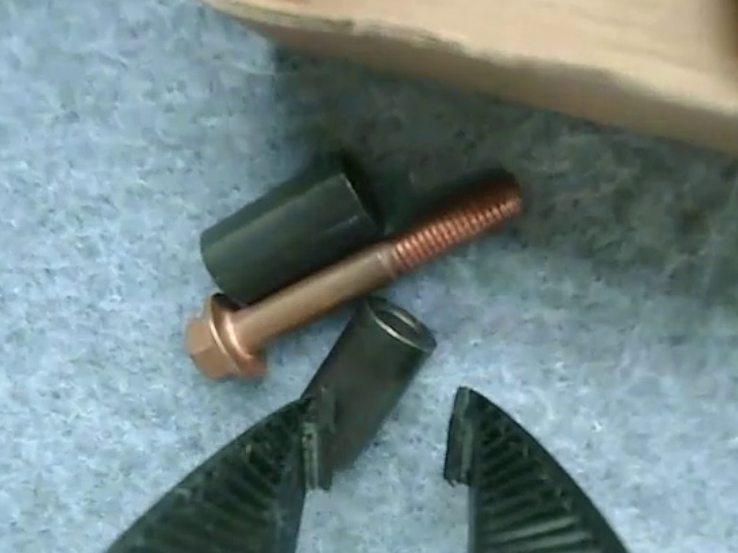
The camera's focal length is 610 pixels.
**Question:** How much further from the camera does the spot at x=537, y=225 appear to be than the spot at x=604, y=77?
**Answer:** About 5.1 cm.

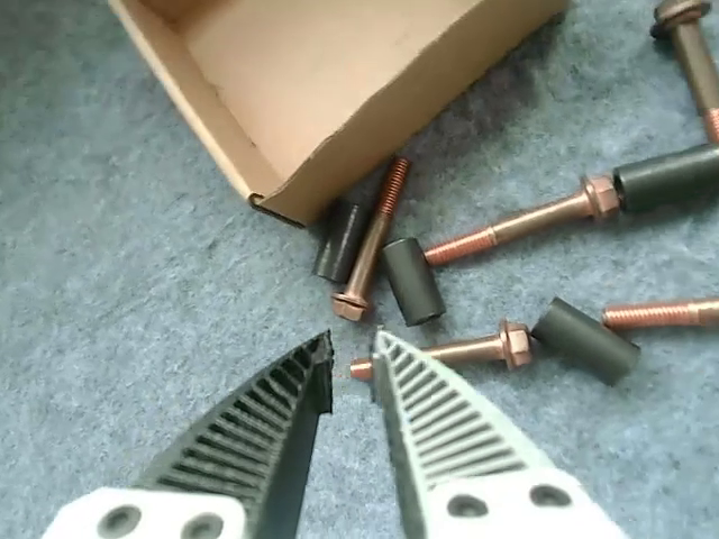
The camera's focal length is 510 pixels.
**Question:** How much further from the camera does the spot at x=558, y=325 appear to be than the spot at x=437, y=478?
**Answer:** About 10.2 cm.

